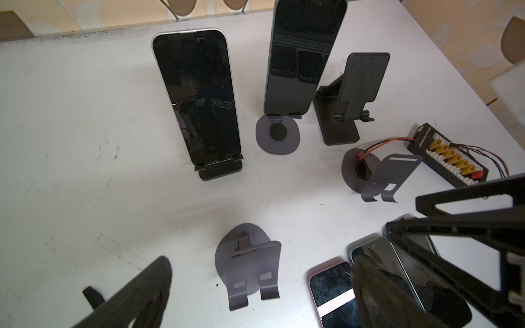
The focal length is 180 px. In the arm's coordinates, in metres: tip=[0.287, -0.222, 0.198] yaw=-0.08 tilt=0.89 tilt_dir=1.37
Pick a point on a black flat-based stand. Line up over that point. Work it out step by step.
Black flat-based stand: at (220, 171)
Where the gripper would land: (247, 261)
Offset right in the picture ≈ -0.038 m
Offset up in the picture ≈ 0.117 m
Picture right, in the arm's axes = (cos(yaw), sin(yaw)) = (cos(-0.08), sin(-0.08)) = (0.997, -0.080)
Picture up, in the arm's axes = (-sin(yaw), cos(yaw)) = (0.080, 0.997)
Move = offset right · picture right + offset up · picture up = -0.038 · (0.997, -0.080) + 0.117 · (0.080, 0.997) = (-0.029, 0.120) m
Target = tip + move = (0.287, -0.222) + (-0.029, 0.120) = (0.258, -0.102) m
Length of the move = √((-0.029)² + 0.120²) = 0.123 m
Lined up before the move (within 0.02 m)? 0.123 ≥ 0.02, so no
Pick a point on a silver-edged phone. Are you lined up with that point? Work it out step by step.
Silver-edged phone: at (199, 96)
Where the gripper would land: (247, 261)
Offset right in the picture ≈ -0.060 m
Offset up in the picture ≈ 0.157 m
Picture right, in the arm's axes = (cos(yaw), sin(yaw)) = (cos(-0.08), sin(-0.08)) = (0.997, -0.080)
Picture up, in the arm's axes = (-sin(yaw), cos(yaw)) = (0.080, 0.997)
Move = offset right · picture right + offset up · picture up = -0.060 · (0.997, -0.080) + 0.157 · (0.080, 0.997) = (-0.047, 0.161) m
Target = tip + move = (0.287, -0.222) + (-0.047, 0.161) = (0.240, -0.061) m
Length of the move = √((-0.047)² + 0.161²) = 0.168 m
Lined up (within 0.02 m)? 0.168 ≥ 0.02, so no
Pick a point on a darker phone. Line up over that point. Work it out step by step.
Darker phone: at (303, 56)
Where the gripper would land: (247, 261)
Offset right in the picture ≈ 0.055 m
Offset up in the picture ≈ 0.199 m
Picture right, in the arm's axes = (cos(yaw), sin(yaw)) = (cos(-0.08), sin(-0.08)) = (0.997, -0.080)
Picture up, in the arm's axes = (-sin(yaw), cos(yaw)) = (0.080, 0.997)
Move = offset right · picture right + offset up · picture up = 0.055 · (0.997, -0.080) + 0.199 · (0.080, 0.997) = (0.071, 0.194) m
Target = tip + move = (0.287, -0.222) + (0.071, 0.194) = (0.358, -0.028) m
Length of the move = √(0.071² + 0.194²) = 0.207 m
Lined up before the move (within 0.02 m)? 0.207 ≥ 0.02, so no
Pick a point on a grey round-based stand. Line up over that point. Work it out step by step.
Grey round-based stand: at (277, 134)
Where the gripper would land: (247, 261)
Offset right in the picture ≈ 0.056 m
Offset up in the picture ≈ 0.187 m
Picture right, in the arm's axes = (cos(yaw), sin(yaw)) = (cos(-0.08), sin(-0.08)) = (0.997, -0.080)
Picture up, in the arm's axes = (-sin(yaw), cos(yaw)) = (0.080, 0.997)
Move = offset right · picture right + offset up · picture up = 0.056 · (0.997, -0.080) + 0.187 · (0.080, 0.997) = (0.071, 0.182) m
Target = tip + move = (0.287, -0.222) + (0.071, 0.182) = (0.358, -0.040) m
Length of the move = √(0.071² + 0.182²) = 0.195 m
Lined up before the move (within 0.02 m)? 0.195 ≥ 0.02, so no
